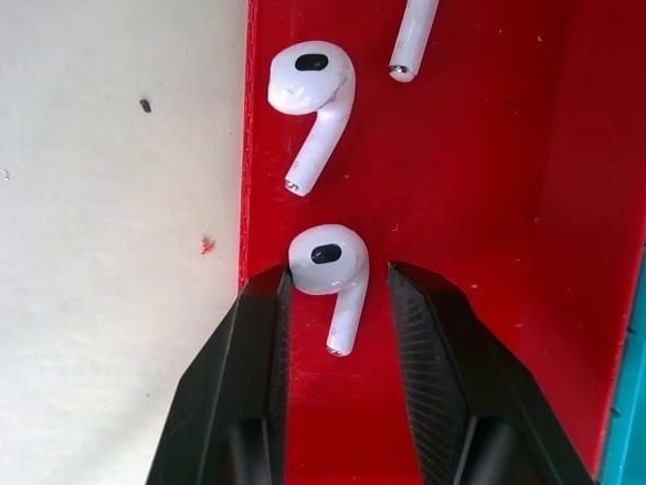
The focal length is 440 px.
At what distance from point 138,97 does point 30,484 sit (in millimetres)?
117

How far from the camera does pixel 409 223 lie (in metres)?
0.106

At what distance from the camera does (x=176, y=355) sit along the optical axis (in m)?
0.122

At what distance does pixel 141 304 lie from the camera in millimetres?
119

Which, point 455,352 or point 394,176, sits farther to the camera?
point 394,176

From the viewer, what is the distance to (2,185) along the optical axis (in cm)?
11.0

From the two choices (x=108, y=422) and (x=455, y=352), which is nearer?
(x=455, y=352)

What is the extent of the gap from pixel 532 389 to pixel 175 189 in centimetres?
9.2

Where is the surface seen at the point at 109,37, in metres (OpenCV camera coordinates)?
(-0.052, -0.050, 0.104)

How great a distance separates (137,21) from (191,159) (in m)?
0.035

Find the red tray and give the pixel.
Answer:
(501, 198)

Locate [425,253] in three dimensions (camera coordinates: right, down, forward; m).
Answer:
(0.025, 0.003, 0.106)

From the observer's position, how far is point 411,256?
0.106m

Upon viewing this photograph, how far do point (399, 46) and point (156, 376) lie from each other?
0.107 metres

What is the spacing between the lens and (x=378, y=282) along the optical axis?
0.353 feet

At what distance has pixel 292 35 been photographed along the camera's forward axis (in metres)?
0.097

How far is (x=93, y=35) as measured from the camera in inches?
4.08

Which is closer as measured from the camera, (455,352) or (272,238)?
(455,352)
